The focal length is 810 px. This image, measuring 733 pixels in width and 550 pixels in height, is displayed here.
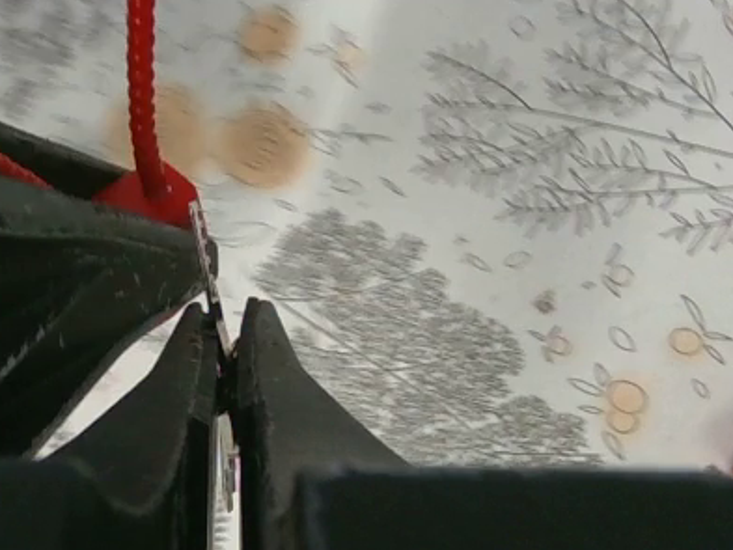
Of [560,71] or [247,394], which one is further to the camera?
[560,71]

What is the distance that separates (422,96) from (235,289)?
9.2 centimetres

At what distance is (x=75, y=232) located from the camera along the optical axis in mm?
123

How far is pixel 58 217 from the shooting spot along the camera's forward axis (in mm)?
118

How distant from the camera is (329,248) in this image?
27.6cm

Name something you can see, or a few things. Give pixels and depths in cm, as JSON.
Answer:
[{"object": "key", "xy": [207, 265], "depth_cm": 17.4}]

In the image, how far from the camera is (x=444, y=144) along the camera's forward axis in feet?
0.873

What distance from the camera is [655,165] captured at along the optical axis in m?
0.257

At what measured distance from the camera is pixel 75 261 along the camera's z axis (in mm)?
137

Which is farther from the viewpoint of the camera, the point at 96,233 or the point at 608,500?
the point at 96,233

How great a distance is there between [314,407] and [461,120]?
185mm

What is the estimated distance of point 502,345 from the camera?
270 millimetres

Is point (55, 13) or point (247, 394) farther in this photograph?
point (55, 13)

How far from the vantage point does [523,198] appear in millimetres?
264

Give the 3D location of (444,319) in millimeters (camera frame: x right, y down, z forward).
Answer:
(24, 14, 272)

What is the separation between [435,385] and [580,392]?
44 millimetres

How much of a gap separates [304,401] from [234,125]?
19.6 cm

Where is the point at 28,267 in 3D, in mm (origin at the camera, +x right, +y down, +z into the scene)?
(-56, -1, 127)
